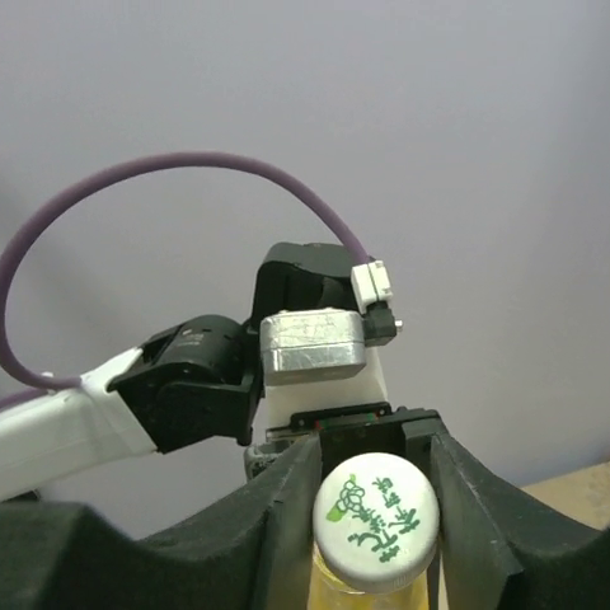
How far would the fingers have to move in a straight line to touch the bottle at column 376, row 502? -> 0.9 in
